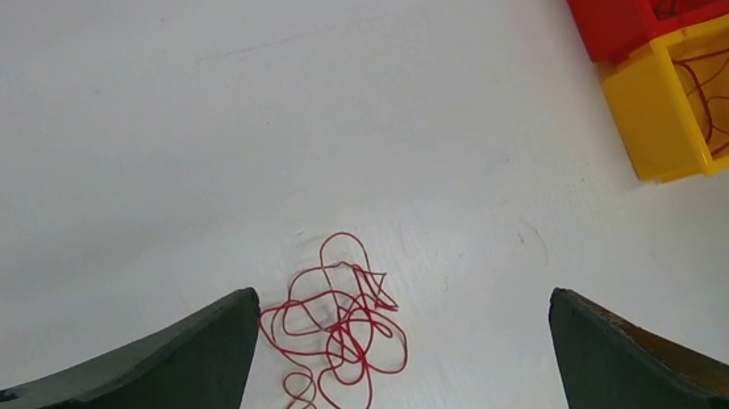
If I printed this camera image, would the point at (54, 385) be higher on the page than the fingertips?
no
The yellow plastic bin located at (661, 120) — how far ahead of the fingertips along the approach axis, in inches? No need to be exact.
11 inches
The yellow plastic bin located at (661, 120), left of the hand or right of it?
right
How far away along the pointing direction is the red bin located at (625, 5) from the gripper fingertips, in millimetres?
331 millimetres
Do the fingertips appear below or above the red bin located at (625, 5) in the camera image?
below
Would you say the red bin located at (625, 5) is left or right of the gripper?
right
